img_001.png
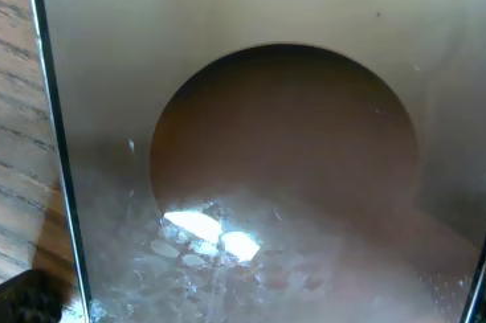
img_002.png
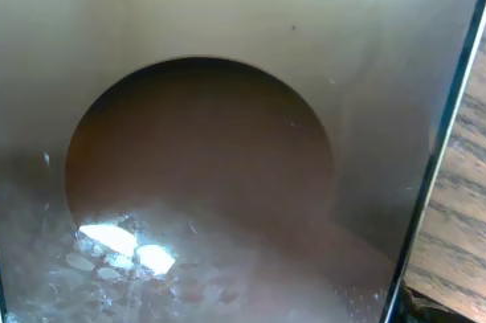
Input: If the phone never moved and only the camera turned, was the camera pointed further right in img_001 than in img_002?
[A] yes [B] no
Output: B
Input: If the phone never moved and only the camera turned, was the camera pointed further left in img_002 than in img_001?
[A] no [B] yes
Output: A
